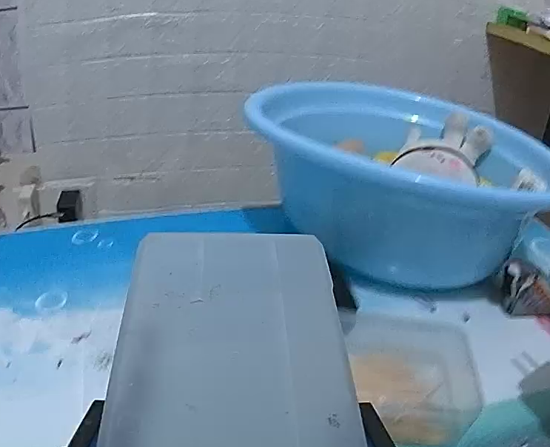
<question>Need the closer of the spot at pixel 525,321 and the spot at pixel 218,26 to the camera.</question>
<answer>the spot at pixel 525,321</answer>
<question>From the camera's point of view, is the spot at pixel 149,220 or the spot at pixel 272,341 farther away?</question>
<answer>the spot at pixel 149,220</answer>
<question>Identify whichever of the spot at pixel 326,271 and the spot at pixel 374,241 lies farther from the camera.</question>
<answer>the spot at pixel 374,241</answer>
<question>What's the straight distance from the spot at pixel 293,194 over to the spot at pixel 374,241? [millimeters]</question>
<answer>about 68 mm</answer>
